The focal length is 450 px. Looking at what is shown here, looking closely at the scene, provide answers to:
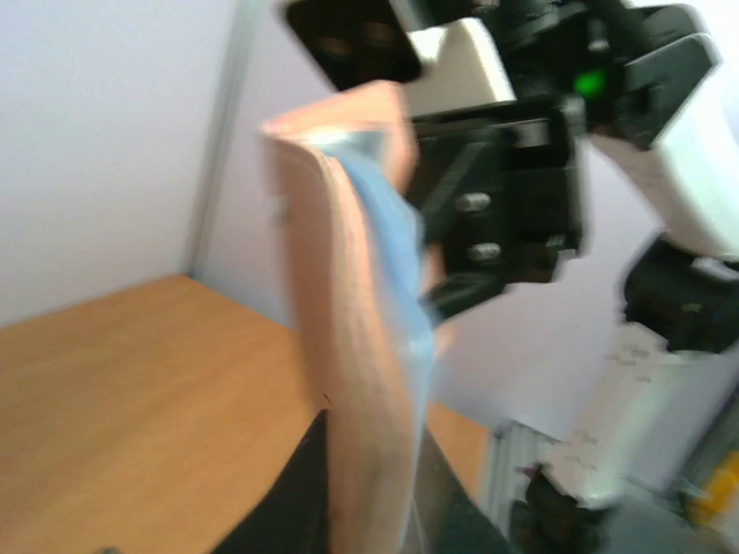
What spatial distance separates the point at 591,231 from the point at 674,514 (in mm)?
480

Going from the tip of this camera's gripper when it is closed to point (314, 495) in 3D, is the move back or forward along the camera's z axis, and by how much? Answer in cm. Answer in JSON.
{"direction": "back", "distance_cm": 3.3}

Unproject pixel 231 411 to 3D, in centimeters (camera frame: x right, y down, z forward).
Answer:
(-19.0, 19.4, 63.6)

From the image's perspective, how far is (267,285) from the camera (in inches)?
37.01

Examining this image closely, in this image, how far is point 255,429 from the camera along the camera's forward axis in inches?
24.32

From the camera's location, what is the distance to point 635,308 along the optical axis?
0.43 meters

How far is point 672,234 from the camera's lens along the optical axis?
1.211 ft

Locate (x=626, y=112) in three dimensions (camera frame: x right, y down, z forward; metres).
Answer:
(0.133, -0.083, 0.229)

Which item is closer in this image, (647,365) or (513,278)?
(513,278)

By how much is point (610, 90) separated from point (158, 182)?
77.6cm

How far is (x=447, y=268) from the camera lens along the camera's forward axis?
171mm

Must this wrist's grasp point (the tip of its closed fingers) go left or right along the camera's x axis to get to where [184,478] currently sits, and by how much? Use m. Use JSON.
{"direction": "left", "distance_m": 0.208}

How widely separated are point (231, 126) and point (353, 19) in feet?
2.65

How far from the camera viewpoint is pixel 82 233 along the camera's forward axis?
0.71 metres

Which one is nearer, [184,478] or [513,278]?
[513,278]

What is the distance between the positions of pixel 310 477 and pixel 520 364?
2.622 ft

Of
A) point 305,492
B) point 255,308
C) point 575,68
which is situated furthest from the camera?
point 255,308

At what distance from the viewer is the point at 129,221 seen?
79.1 centimetres

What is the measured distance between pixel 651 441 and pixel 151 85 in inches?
39.75

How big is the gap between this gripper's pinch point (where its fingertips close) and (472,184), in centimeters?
9.1

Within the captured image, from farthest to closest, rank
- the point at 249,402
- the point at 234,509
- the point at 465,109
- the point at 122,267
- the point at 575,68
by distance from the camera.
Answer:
the point at 122,267
the point at 249,402
the point at 234,509
the point at 575,68
the point at 465,109

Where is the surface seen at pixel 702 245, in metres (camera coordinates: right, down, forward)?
(0.267, -0.023, 0.354)

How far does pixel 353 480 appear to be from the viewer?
70 mm

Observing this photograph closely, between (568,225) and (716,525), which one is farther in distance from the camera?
(716,525)

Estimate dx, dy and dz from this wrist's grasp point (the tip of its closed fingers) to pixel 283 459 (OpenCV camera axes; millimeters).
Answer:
(-108, 208, 489)

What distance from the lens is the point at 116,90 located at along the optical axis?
0.67 metres

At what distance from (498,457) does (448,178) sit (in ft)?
2.32
